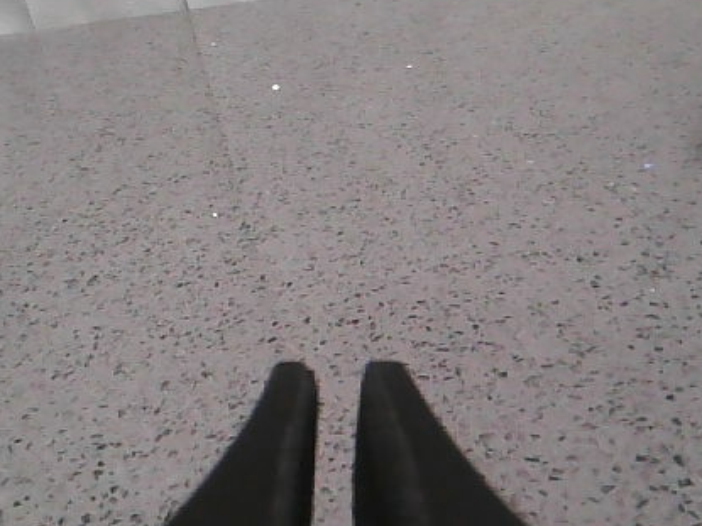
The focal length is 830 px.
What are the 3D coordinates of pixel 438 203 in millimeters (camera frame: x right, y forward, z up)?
(32, 307, 22)

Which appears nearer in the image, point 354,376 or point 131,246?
point 354,376

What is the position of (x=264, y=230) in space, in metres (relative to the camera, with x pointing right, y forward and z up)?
(-0.032, 0.309, 0.012)

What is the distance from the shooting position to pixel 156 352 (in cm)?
25.6

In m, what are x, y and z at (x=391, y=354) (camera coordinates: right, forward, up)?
(0.011, 0.240, -0.026)

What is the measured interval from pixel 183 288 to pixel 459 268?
0.305 feet

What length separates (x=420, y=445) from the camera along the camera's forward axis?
0.09 m

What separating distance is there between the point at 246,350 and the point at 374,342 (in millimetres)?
38

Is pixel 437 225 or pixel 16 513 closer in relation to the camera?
pixel 16 513

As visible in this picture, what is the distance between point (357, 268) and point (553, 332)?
7.1cm

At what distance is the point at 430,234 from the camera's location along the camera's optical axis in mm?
291

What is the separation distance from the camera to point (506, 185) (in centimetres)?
31.2

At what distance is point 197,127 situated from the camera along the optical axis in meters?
0.41

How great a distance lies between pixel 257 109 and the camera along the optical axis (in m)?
0.41

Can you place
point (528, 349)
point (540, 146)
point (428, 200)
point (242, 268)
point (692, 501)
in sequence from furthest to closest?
point (540, 146)
point (428, 200)
point (242, 268)
point (528, 349)
point (692, 501)

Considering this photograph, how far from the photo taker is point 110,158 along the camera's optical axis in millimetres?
388

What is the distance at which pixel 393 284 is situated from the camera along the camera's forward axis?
10.56 inches

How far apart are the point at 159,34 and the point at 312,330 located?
0.36 m

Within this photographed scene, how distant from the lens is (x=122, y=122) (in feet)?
1.40

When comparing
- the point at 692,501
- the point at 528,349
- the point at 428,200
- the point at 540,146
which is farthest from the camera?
the point at 540,146

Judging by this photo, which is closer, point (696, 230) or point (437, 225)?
point (696, 230)

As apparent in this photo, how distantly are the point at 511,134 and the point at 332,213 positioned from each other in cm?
9.0
